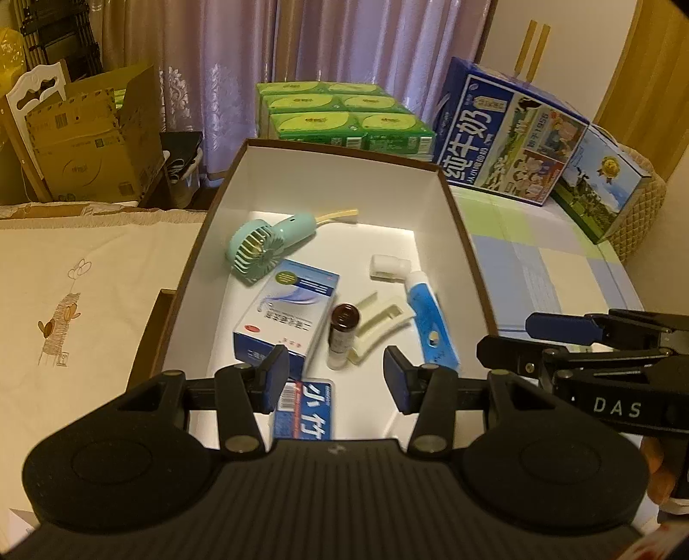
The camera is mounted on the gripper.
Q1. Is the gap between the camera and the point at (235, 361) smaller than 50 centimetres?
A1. Yes.

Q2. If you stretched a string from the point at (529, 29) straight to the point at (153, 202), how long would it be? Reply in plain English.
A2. Close to 146.6 centimetres.

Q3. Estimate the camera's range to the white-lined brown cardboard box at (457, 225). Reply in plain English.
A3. The white-lined brown cardboard box at (457, 225) sits about 31.7 centimetres away.

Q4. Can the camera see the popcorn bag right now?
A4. No.

